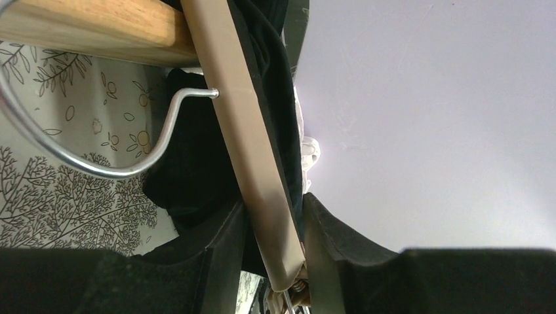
- Depth to pixel (216, 197), please. [cm]
- 18.8 cm.
- Depth to pixel (71, 169), please. [cm]
- 12.9 cm.
- Depth to pixel (93, 161), please. [cm]
- 14.2 cm.
- Depth to pixel (324, 175), please. [cm]
- 83.6 cm.
